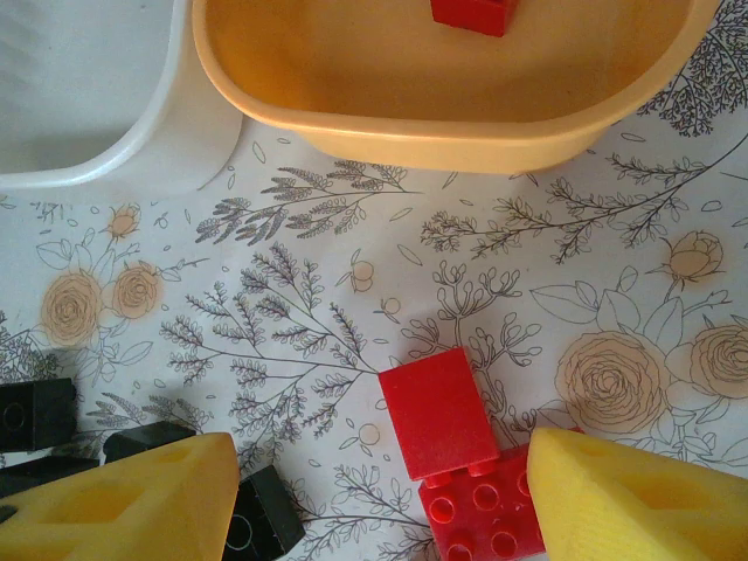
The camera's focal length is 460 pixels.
[INFO] the red lego at (482, 517) L/R of the jaws: Right.
[INFO] fingertip-to-black cube at (37, 409) distance: 197 millimeters.
[INFO] the red block at (442, 429) offset left or right of the jaws: 21 millimeters right.
[INFO] measured depth of the red lego at (482, 517): 158 millimeters.
